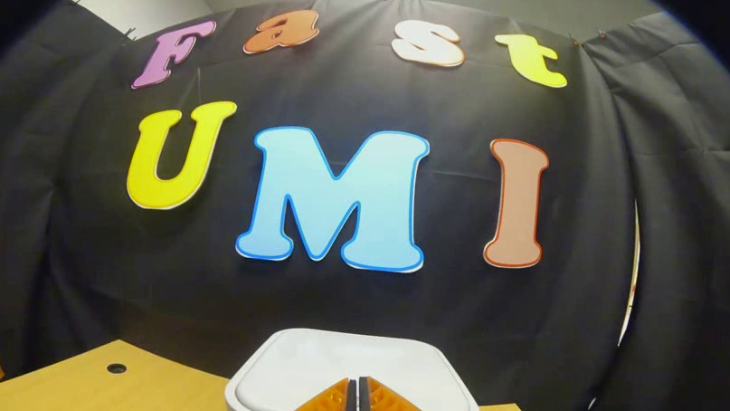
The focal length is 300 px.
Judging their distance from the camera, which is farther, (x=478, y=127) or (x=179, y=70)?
(x=179, y=70)

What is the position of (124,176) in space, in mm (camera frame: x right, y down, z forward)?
(-624, -128, 558)

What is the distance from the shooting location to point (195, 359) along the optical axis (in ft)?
1.672

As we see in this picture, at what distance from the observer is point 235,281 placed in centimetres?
51.4

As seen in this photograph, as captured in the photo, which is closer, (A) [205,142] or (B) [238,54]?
(A) [205,142]

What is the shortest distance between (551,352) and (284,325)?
0.616 m

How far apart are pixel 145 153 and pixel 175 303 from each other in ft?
1.425

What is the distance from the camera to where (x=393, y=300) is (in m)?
0.505

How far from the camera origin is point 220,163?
55.8 centimetres

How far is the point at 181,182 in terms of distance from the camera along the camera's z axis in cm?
54.5

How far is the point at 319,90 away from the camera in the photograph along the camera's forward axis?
591mm

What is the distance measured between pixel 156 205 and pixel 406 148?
22.10 inches

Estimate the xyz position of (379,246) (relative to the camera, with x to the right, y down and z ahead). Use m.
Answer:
(0.026, 0.081, 0.498)

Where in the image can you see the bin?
[282, 393]

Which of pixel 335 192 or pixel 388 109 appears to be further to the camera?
pixel 388 109

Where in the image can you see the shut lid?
(318, 366)

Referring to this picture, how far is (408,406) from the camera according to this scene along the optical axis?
0.095m

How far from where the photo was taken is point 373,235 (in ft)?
1.645

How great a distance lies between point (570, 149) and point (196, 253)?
888 millimetres
